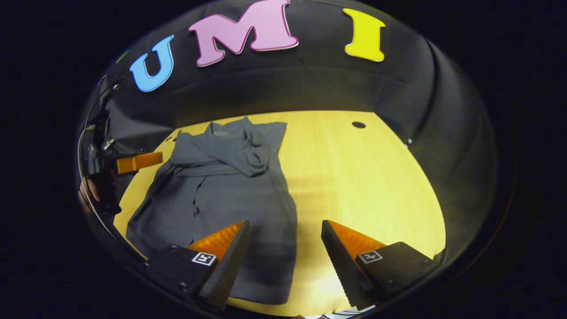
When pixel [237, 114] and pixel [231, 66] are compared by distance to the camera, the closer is pixel [231, 66].
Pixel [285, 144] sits 423 mm from the camera.
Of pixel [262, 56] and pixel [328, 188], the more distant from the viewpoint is pixel [262, 56].
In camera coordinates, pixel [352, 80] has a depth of 408 mm.
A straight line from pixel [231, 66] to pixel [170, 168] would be 440 mm long.
